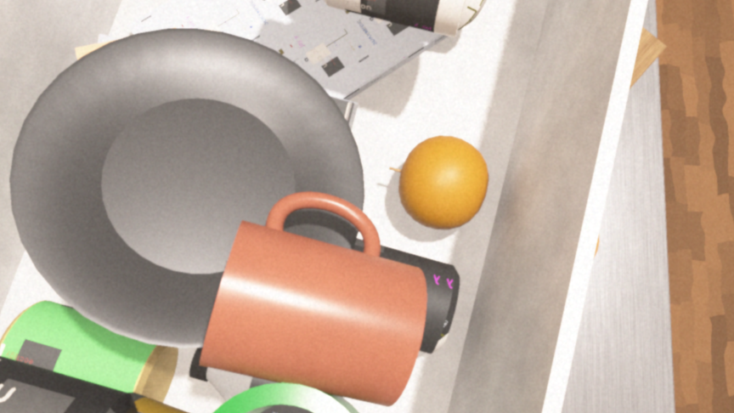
<question>camera to the plate at (172, 173) distance pls</question>
<answer>~34.8 cm</answer>
<question>how far apart the plate at (172, 173) and the mug at (317, 308)</question>
<answer>~14.8 cm</answer>
<question>Hey, which is nearer the camera, the mug at (317, 308) or the spot at pixel (183, 31)?</question>
<answer>the mug at (317, 308)</answer>
<question>what depth is the spot at pixel (56, 231) at</question>
<answer>~30.9 cm</answer>
<question>Which is further off, the spot at pixel (229, 107) or the spot at pixel (380, 115)?</question>
<answer>the spot at pixel (380, 115)</answer>
